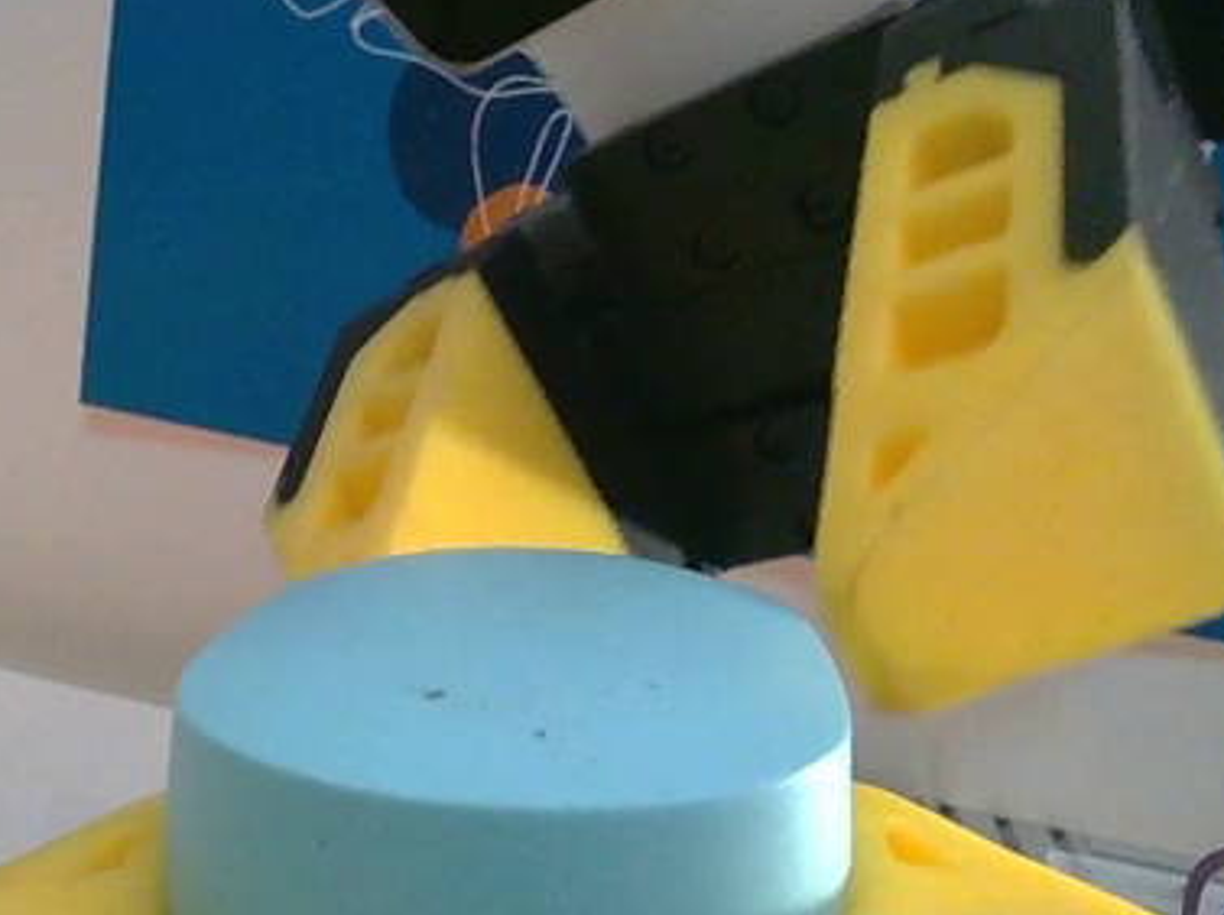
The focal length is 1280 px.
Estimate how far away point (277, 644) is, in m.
0.081
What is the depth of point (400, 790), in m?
0.061
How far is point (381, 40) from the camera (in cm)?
63.7
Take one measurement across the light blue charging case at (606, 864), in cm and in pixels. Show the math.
True size ~ 3.8 cm
Edges: (167, 864), (849, 864)
Size in pixels = 849 - 167 = 682 px
